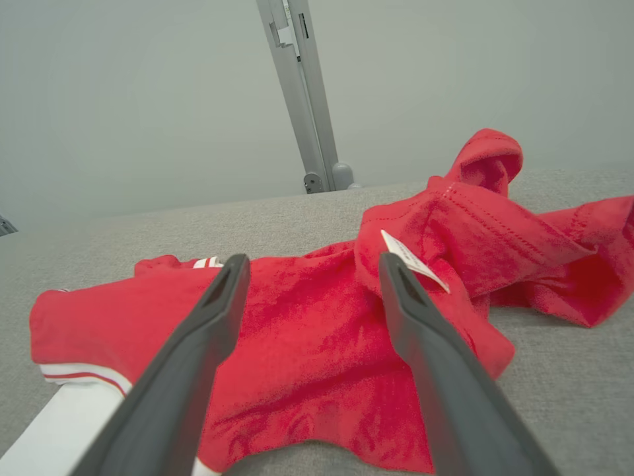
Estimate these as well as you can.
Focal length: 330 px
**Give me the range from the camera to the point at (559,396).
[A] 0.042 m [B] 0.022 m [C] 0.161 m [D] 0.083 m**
[C]

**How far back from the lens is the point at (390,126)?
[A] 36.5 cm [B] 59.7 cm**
[B]

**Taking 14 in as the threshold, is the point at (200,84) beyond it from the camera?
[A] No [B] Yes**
[B]

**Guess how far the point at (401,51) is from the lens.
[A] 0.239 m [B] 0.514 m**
[B]

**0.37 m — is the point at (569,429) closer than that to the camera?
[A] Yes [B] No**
[A]

